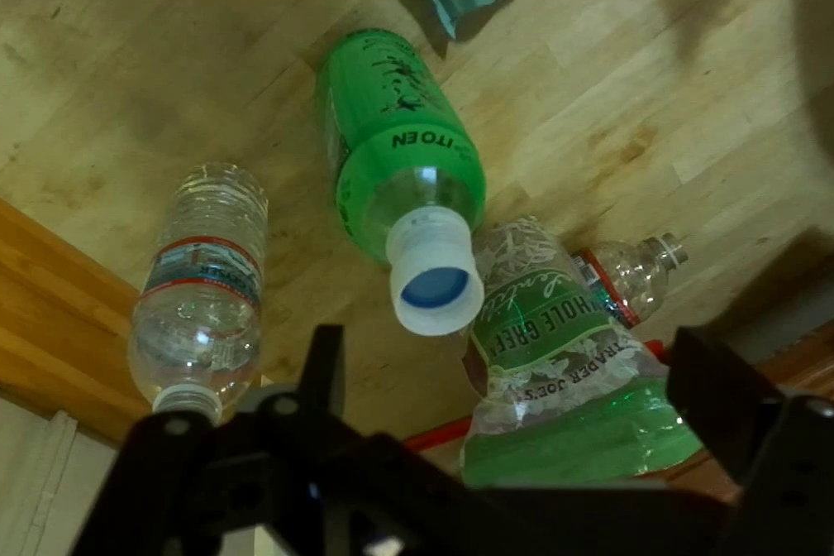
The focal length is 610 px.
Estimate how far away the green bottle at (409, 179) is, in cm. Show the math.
Physical size ≈ 6.0 cm
Edges: (336, 204), (477, 157)
Size in the image = √((477 - 336)² + (204 - 157)²) = 149 px
Depth = focal length × physical size / size in the image = 610 × 6.0 / 149 = 24.6 cm
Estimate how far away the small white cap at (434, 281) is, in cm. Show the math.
Physical size ≈ 4.6 cm
Edges: (418, 209), (447, 334)
Size in the image = √((447 - 418)² + (334 - 209)²) = 128 px
Depth = focal length × physical size / size in the image = 610 × 4.6 / 128 = 21.9 cm
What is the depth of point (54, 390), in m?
1.657
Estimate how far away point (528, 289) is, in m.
0.365
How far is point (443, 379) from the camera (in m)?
0.546
